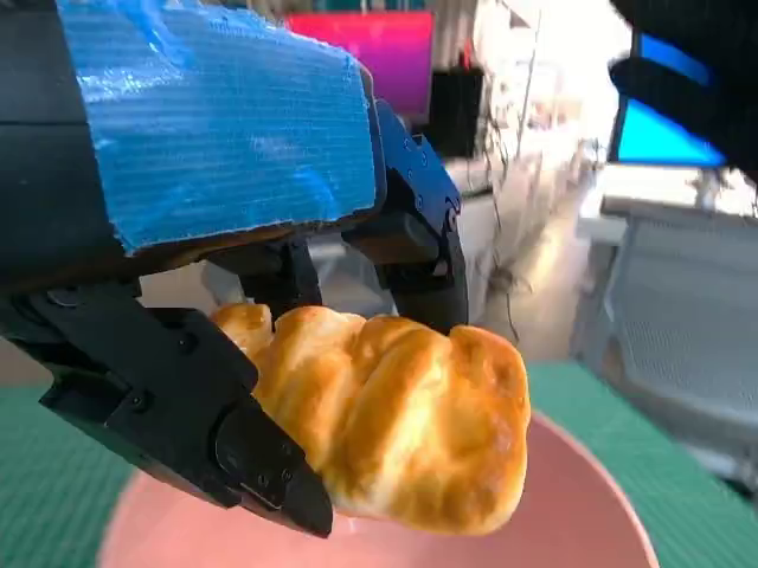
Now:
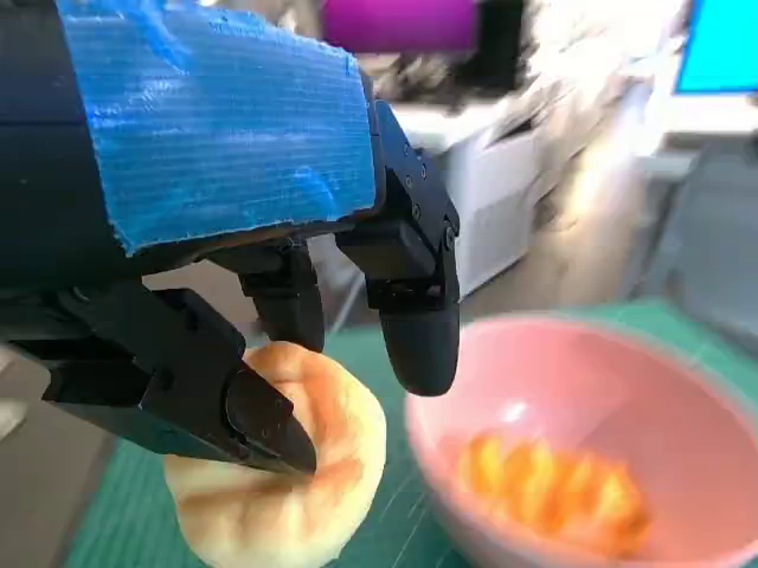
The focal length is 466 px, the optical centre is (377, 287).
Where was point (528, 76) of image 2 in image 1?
[485, 144]
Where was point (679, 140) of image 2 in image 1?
[618, 205]
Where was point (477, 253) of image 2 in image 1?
hidden
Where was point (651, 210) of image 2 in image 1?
[594, 275]
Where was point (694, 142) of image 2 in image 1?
[632, 208]
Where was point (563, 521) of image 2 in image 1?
out of view
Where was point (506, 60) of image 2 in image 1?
[462, 127]
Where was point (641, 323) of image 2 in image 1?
[561, 384]
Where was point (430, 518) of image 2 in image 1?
out of view
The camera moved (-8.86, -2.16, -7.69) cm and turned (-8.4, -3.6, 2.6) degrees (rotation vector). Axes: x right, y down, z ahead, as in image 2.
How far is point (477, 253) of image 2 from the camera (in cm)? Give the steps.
Match in image 1: hidden, so can't triangulate
Estimated depth ≈ 161.1 cm
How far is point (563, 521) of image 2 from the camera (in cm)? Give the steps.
Match in image 1: out of view, so can't triangulate
Estimated depth ≈ 24.7 cm
